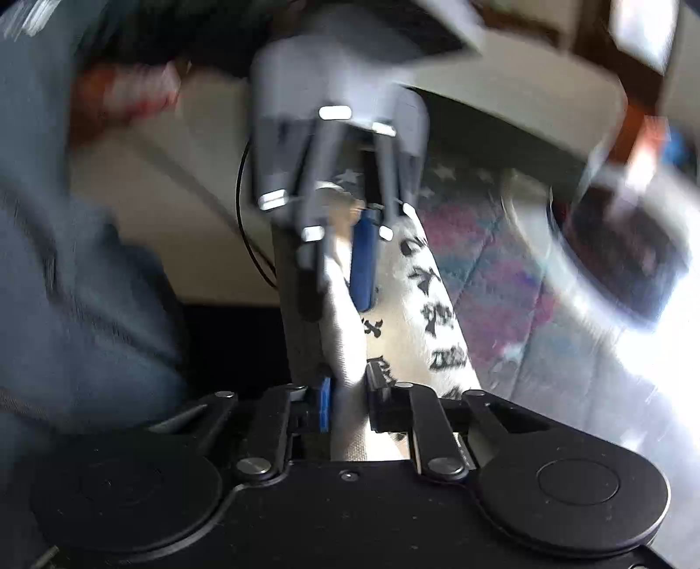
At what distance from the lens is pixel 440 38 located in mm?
133

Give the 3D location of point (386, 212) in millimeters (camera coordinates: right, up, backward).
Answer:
(22, 47, -191)

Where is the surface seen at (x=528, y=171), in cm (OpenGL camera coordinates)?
(18.4, 12.2, -28.3)

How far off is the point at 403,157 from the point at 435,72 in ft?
1.059

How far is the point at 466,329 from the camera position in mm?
204

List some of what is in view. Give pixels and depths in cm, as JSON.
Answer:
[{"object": "bag", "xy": [419, 307], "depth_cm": 20.4}]

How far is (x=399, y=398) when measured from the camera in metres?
0.099

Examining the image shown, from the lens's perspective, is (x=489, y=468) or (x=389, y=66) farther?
(x=389, y=66)

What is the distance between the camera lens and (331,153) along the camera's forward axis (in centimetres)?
15.3

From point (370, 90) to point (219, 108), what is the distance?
7.164ft

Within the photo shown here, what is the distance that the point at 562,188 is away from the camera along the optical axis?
0.262 metres

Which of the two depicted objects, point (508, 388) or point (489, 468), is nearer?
point (489, 468)

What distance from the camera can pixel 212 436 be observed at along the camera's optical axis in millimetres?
65

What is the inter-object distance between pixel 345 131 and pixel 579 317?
208 mm

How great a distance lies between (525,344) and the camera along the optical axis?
193mm

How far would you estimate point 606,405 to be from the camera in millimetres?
158

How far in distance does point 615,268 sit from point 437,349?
0.681ft

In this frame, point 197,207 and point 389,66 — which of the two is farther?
point 197,207
